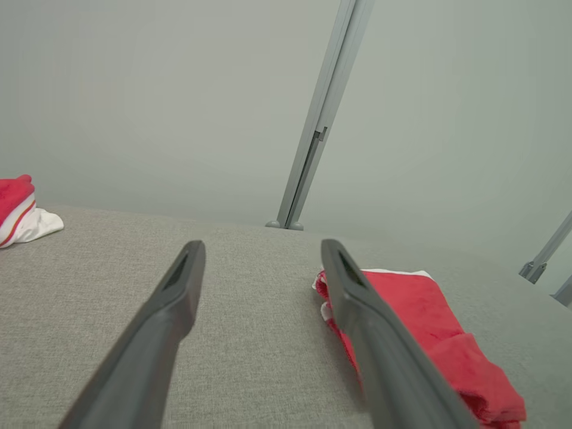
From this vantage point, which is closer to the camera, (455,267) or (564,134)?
(455,267)

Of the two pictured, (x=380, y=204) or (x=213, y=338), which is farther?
(x=380, y=204)

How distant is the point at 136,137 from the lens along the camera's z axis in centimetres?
59.8

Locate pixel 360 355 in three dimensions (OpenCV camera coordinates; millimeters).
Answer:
(18, 34, 74)

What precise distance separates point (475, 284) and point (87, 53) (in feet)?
2.545

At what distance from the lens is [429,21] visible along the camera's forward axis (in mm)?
640

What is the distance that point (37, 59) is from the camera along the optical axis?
0.489m

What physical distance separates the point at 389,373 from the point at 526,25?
3.145 ft

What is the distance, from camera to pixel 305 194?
0.774m

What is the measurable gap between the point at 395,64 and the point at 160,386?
2.499ft

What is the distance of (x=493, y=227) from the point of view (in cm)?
97.8

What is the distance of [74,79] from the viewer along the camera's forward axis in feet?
1.705

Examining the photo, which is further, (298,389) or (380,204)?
(380,204)

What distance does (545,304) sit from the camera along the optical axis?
490mm

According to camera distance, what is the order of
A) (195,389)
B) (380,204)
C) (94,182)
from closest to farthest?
(195,389) → (94,182) → (380,204)

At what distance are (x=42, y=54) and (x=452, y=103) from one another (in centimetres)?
88.9

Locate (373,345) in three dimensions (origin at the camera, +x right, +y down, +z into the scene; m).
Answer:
(0.020, 0.030, 0.069)

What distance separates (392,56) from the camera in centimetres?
65.8

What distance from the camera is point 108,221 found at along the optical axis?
36.3 centimetres

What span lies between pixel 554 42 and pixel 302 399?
999 mm

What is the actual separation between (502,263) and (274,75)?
102.1 centimetres

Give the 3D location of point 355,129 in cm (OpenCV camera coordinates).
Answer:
(16.6, -20.4, 72.0)

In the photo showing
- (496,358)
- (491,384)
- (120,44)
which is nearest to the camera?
(491,384)
